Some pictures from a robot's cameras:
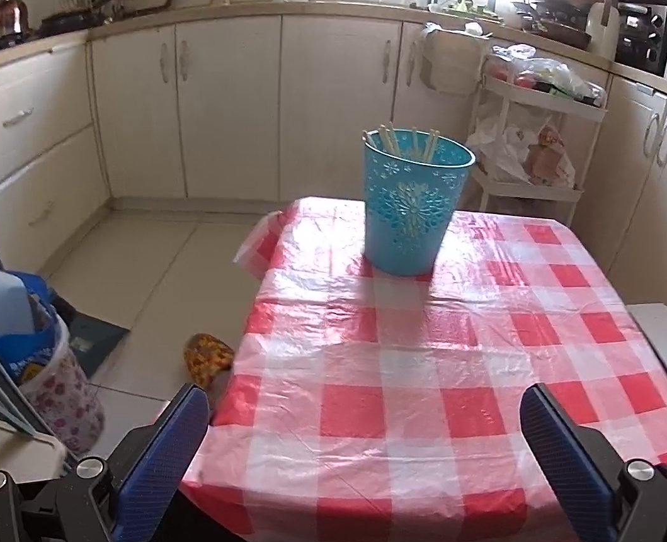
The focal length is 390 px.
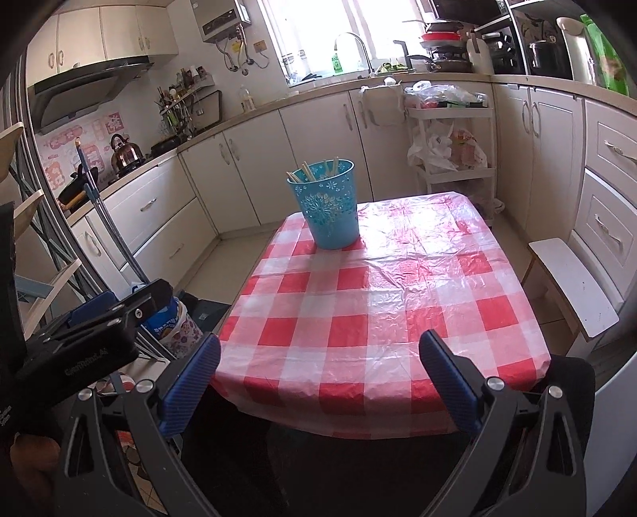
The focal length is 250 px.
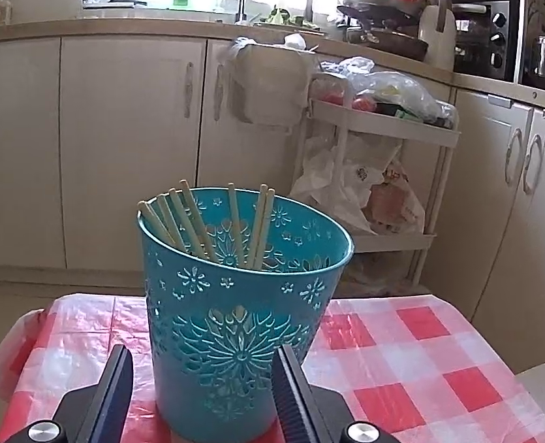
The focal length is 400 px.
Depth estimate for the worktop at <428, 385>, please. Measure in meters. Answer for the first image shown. roughly 0.350 m
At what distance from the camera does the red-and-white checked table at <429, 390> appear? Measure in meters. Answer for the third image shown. roughly 0.351 m
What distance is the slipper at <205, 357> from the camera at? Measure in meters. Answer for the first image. roughly 0.813 m
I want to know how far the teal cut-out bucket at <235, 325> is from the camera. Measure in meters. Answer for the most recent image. roughly 0.208 m
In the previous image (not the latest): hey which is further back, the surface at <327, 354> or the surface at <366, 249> the surface at <366, 249>
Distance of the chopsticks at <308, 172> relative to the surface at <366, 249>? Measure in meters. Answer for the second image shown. roughly 0.204 m
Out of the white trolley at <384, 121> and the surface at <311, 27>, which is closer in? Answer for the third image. the white trolley at <384, 121>
